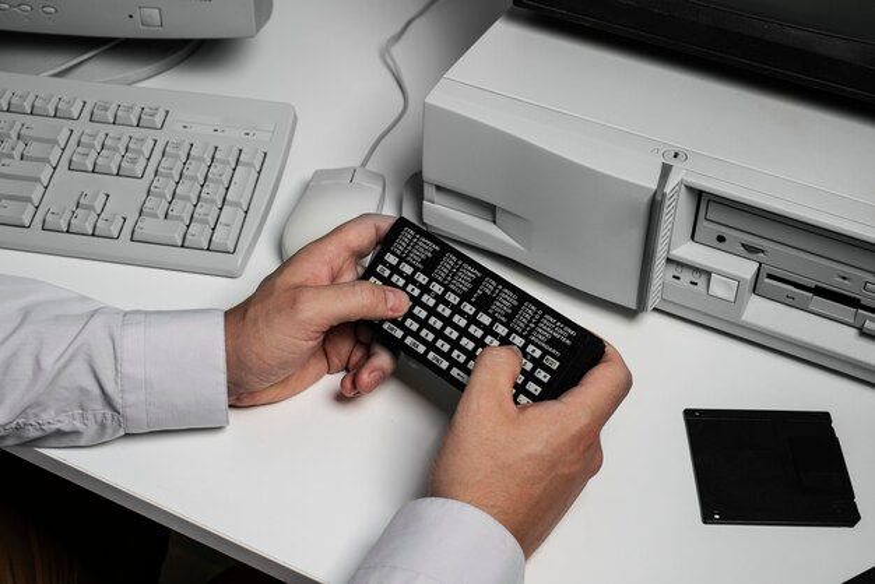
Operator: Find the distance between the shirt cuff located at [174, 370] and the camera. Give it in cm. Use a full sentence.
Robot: The shirt cuff located at [174, 370] appears at a camera distance of 100.2 centimeters.
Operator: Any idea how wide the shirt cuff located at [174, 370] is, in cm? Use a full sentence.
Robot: The span of the shirt cuff located at [174, 370] from edge to edge is 7.0 centimeters.
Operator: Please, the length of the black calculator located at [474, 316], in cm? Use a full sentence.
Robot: The longest visible dimension of the black calculator located at [474, 316] is 14.4 centimeters.
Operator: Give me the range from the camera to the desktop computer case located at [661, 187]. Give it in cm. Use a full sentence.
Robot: In camera coordinates, the desktop computer case located at [661, 187] has a depth of 98.8 centimeters.
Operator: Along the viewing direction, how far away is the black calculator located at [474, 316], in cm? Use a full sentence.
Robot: The z-distance from the camera to the black calculator located at [474, 316] is 100.6 centimeters.
